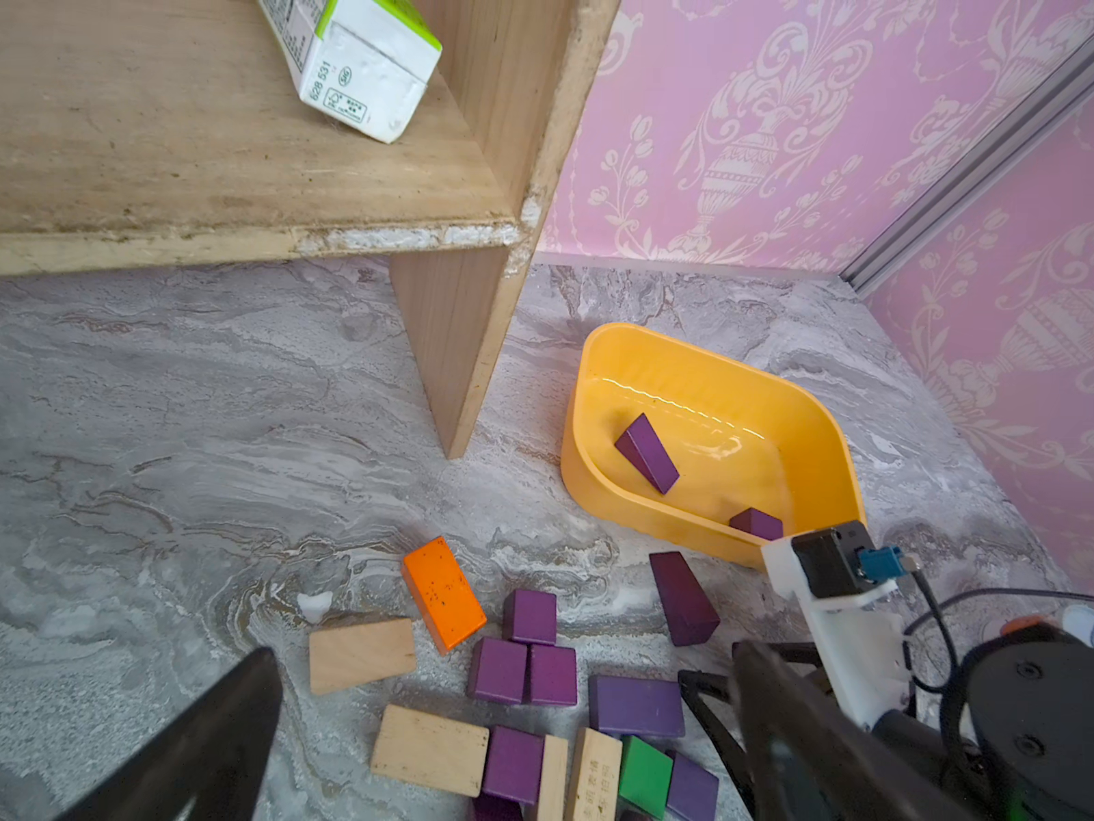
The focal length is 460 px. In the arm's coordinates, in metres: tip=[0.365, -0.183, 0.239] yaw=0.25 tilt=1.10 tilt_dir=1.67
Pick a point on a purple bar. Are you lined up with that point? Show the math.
Purple bar: pixel (634, 705)
Going straight down, the gripper lands at: (409, 717)
Gap right in the picture ≈ 0.144 m
Gap up in the picture ≈ 0.008 m
Picture right, in the arm's axes = (cos(yaw), sin(yaw)) = (cos(0.25), sin(0.25)) = (0.969, 0.247)
Picture up, in the arm's axes = (-sin(yaw), cos(yaw)) = (-0.247, 0.969)
Move = gap right × picture right + gap up × picture up = 0.144 × (0.969, 0.247) + 0.008 × (-0.247, 0.969) = (0.138, 0.043) m
New position = tip + move = (0.365, -0.183) + (0.138, 0.043) = (0.503, -0.140) m
Length of the move = √(0.138² + 0.043²) = 0.145 m
Lined up (within 0.02 m)? 0.145 ≥ 0.02, so no
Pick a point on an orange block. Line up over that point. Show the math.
Orange block: pixel (433, 577)
Going straight down, the gripper lands at: (409, 717)
Gap right in the picture ≈ 0.008 m
Gap up in the picture ≈ 0.070 m
Picture right, in the arm's axes = (cos(yaw), sin(yaw)) = (cos(0.25), sin(0.25)) = (0.969, 0.247)
Picture up, in the arm's axes = (-sin(yaw), cos(yaw)) = (-0.247, 0.969)
Move = gap right × picture right + gap up × picture up = 0.008 × (0.969, 0.247) + 0.070 × (-0.247, 0.969) = (-0.010, 0.070) m
New position = tip + move = (0.365, -0.183) + (-0.010, 0.070) = (0.355, -0.113) m
Length of the move = √((-0.010)² + 0.070²) = 0.071 m
Lined up to begin with (within 0.02 m)? 0.071 ≥ 0.02, so no
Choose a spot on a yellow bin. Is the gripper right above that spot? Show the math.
Yellow bin: pixel (753, 440)
Going straight down, the gripper lands at: (409, 717)
Gap right in the picture ≈ 0.314 m
Gap up in the picture ≈ 0.221 m
Picture right, in the arm's axes = (cos(yaw), sin(yaw)) = (cos(0.25), sin(0.25)) = (0.969, 0.247)
Picture up, in the arm's axes = (-sin(yaw), cos(yaw)) = (-0.247, 0.969)
Move = gap right × picture right + gap up × picture up = 0.314 × (0.969, 0.247) + 0.221 × (-0.247, 0.969) = (0.250, 0.292) m
New position = tip + move = (0.365, -0.183) + (0.250, 0.292) = (0.615, 0.109) m
Length of the move = √(0.250² + 0.292²) = 0.384 m
Lined up (within 0.02 m)? 0.384 ≥ 0.02, so no
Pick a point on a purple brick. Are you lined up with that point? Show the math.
Purple brick: pixel (638, 442)
Going straight down, the gripper lands at: (409, 717)
Gap right in the picture ≈ 0.175 m
Gap up in the picture ≈ 0.190 m
Picture right, in the arm's axes = (cos(yaw), sin(yaw)) = (cos(0.25), sin(0.25)) = (0.969, 0.247)
Picture up, in the arm's axes = (-sin(yaw), cos(yaw)) = (-0.247, 0.969)
Move = gap right × picture right + gap up × picture up = 0.175 × (0.969, 0.247) + 0.190 × (-0.247, 0.969) = (0.123, 0.227) m
New position = tip + move = (0.365, -0.183) + (0.123, 0.227) = (0.488, 0.044) m
Length of the move = √(0.123² + 0.227²) = 0.258 m
Lined up (within 0.02 m)? 0.258 ≥ 0.02, so no
